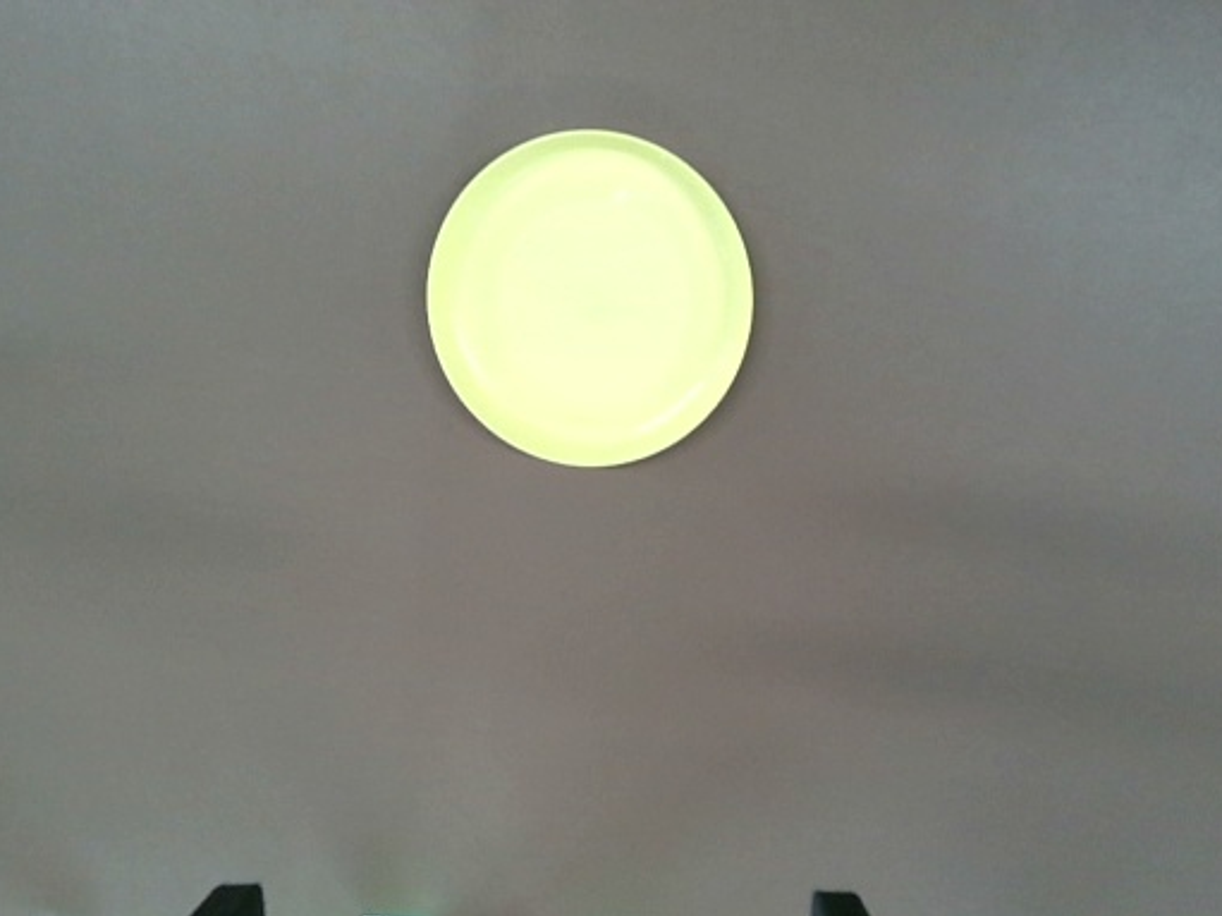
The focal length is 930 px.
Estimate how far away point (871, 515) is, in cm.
57.7
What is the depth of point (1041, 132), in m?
0.496
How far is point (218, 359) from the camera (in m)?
0.559
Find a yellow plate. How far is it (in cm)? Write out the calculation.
Position in the image: (591, 297)
Opposite edges: (590, 130), (590, 467)
Apparent size = 467 - 130 = 337 px
Physical size ≈ 18.7 cm
Depth = focal length × physical size / apparent size = 930 × 18.7 / 337 = 51.6 cm
